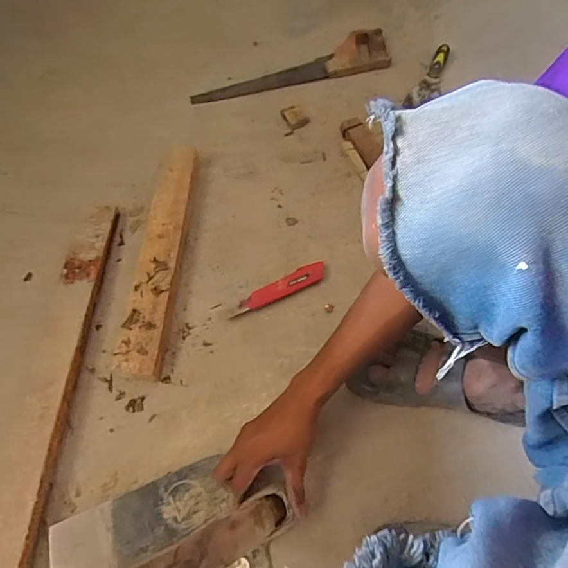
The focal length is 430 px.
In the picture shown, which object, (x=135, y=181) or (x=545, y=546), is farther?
(x=135, y=181)

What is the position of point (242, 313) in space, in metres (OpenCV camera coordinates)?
(-0.062, 0.045, 0.650)

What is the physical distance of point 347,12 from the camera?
39.93 inches

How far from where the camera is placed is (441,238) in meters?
0.205

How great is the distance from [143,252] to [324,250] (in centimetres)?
28.8

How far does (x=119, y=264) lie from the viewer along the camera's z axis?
0.701 m

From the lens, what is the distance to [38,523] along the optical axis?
1.698 feet

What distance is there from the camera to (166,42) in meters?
0.994

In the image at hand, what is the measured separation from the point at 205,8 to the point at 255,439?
3.360ft

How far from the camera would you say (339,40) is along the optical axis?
3.251 ft

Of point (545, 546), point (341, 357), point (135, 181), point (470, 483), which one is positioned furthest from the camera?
point (135, 181)

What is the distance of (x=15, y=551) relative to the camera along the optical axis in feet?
1.568

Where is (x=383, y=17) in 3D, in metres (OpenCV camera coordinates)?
(0.235, -0.628, 1.020)

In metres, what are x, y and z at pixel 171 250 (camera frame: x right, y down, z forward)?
(-0.173, -0.051, 0.667)

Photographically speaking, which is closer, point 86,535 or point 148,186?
point 86,535

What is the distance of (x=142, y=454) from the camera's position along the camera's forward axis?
56.7 cm

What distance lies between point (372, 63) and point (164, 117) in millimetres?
452

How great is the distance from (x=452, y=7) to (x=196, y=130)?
0.686 m

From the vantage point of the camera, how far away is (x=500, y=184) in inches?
7.26

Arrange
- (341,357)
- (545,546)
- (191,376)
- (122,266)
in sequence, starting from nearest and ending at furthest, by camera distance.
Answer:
(545,546) → (341,357) → (191,376) → (122,266)

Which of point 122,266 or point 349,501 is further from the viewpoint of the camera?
point 122,266

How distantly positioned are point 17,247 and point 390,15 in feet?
3.101

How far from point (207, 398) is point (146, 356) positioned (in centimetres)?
10.1
